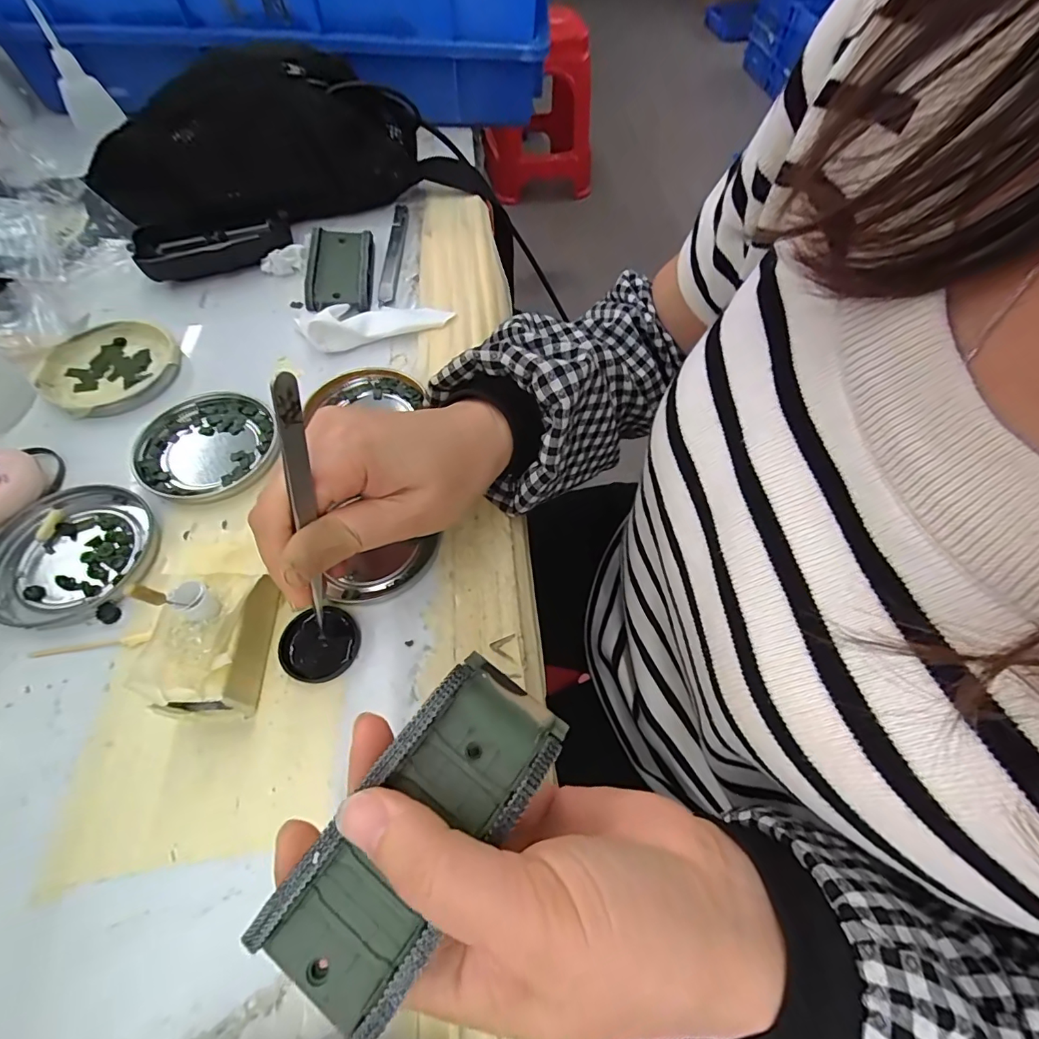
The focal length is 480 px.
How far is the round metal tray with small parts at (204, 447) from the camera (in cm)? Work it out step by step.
Opposite edges: (132, 448), (278, 447)
Physical span ≈ 8.8 cm
Span in the image = √((278 - 132)² + (448 - 447)²) = 146 px
Depth = focal length · physical span / span in the image = 480 · 8.8 / 146 = 28.9 cm
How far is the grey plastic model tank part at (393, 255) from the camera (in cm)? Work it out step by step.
Opposite edges: (403, 204), (384, 306)
Physical span ≈ 8.7 cm
Span in the image = √((403 - 384)² + (306 - 204)²) = 104 px
Depth = focal length · physical span / span in the image = 480 · 8.7 / 104 = 40.2 cm
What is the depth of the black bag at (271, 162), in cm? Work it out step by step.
Opposite edges: (133, 249), (418, 115)
Physical span ≈ 25.4 cm
Span in the image = √((418 - 133)² + (249 - 115)²) = 315 px
Depth = focal length · physical span / span in the image = 480 · 25.4 / 315 = 38.7 cm
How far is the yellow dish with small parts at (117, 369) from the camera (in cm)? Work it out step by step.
Opposite edges: (43, 398), (175, 340)
Physical span ≈ 9.5 cm
Span in the image = √((175 - 43)² + (398 - 340)²) = 144 px
Depth = focal length · physical span / span in the image = 480 · 9.5 / 144 = 31.7 cm
